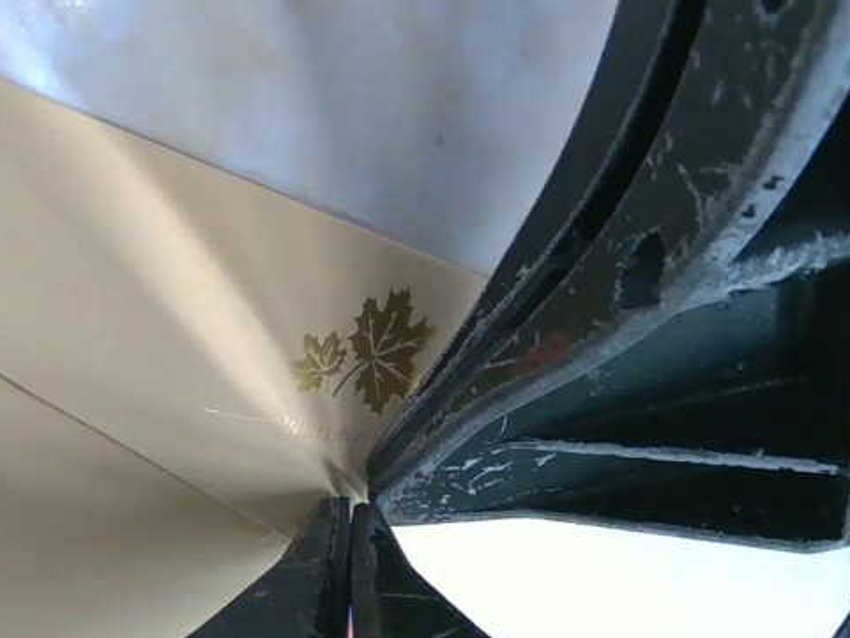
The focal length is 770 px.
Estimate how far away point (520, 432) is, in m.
0.122
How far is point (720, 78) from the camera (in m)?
0.070
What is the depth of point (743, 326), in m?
0.101
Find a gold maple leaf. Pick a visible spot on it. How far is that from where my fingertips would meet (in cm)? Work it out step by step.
Where the fingertips would meet: pixel (344, 523), depth ≈ 14.9 cm
Gold maple leaf: pixel (386, 340), depth ≈ 14.5 cm
Forward = object depth - fingertip depth = 14.5 - 14.9 = -0.4 cm
Right of the fingertips ≈ 0.8 cm
Down from the fingertips ≈ -3.5 cm
Distance = sqrt(forward^2 + right^2 + down^2) = sqrt((-0.4)^2 + 0.8^2 + (-3.5)^2) = 3.6 cm
